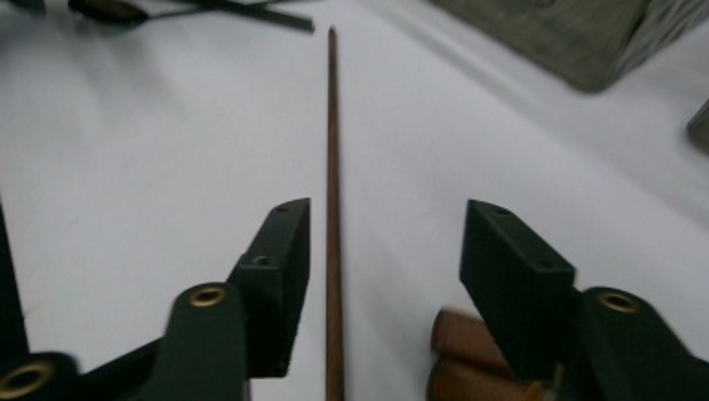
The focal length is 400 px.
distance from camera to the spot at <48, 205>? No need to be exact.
It's roughly 8 in from the lens.
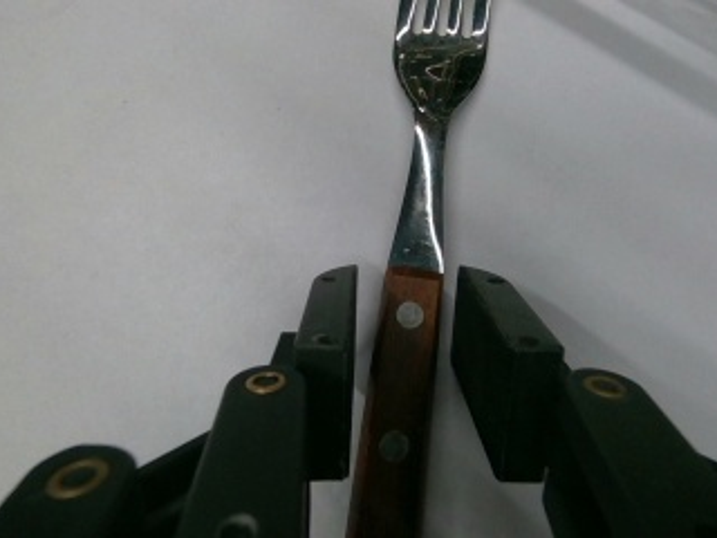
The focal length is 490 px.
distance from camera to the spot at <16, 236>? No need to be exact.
It's roughly 5 in from the lens.
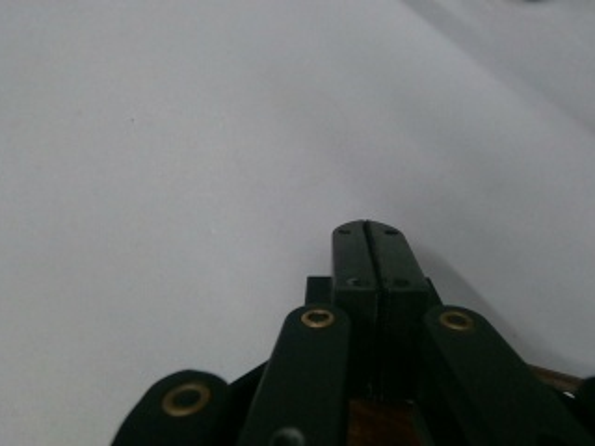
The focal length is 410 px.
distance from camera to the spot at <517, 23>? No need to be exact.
It's roughly 5 in from the lens.
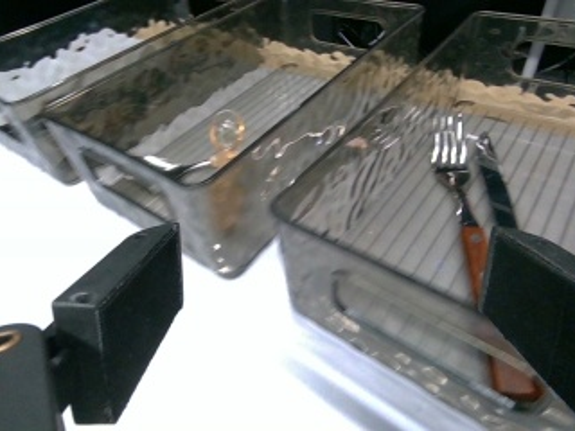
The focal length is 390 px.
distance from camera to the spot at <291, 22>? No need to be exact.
It's roughly 16 in from the lens.
